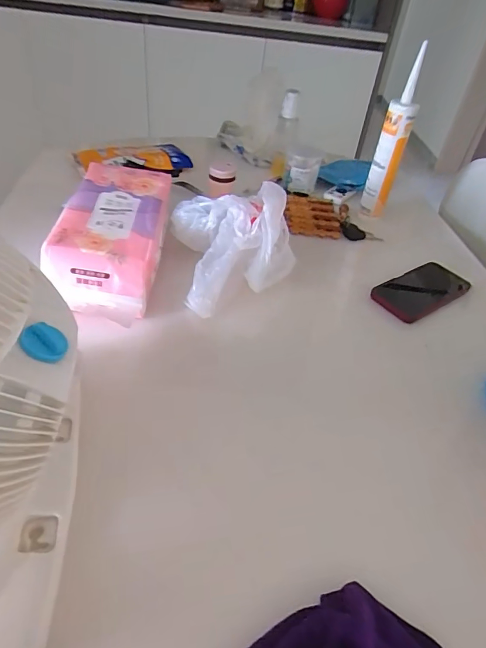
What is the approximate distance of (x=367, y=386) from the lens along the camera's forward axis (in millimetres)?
602

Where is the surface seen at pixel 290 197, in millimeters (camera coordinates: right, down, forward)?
(97, -258, 867)

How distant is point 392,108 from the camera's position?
27.81 inches

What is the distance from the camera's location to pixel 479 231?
995 mm

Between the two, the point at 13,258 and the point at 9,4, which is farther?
the point at 9,4

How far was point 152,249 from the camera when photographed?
0.56m

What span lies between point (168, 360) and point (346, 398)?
0.26 m

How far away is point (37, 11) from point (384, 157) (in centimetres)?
137.6

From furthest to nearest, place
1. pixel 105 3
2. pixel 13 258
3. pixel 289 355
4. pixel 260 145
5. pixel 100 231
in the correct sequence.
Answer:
pixel 105 3 > pixel 260 145 > pixel 289 355 > pixel 100 231 > pixel 13 258

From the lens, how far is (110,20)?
144.0 cm

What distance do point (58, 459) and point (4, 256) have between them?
205mm

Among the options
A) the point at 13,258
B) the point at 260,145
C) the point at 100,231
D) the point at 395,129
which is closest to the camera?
the point at 13,258

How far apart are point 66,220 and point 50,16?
132.0 centimetres

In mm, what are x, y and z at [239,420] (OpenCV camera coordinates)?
(-5, 138, 608)

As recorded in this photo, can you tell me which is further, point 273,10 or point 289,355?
point 273,10

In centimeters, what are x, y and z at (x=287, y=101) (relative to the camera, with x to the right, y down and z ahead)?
(8.8, -44.3, 84.9)

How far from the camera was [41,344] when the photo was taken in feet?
0.87

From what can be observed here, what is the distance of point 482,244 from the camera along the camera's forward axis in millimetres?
1013

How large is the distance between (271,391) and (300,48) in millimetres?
1302

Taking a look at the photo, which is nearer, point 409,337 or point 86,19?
point 409,337

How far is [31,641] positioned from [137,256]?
1.282 ft

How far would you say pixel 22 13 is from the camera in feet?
4.65

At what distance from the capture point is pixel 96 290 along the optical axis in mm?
532
